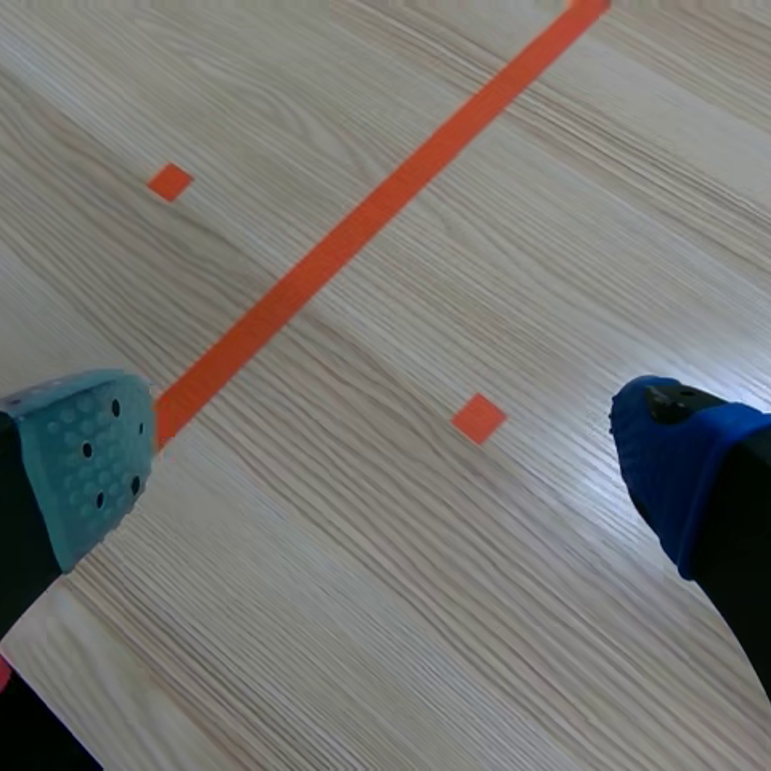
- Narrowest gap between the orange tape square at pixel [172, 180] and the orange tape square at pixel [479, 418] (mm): 201 millimeters
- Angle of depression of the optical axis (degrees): 68°
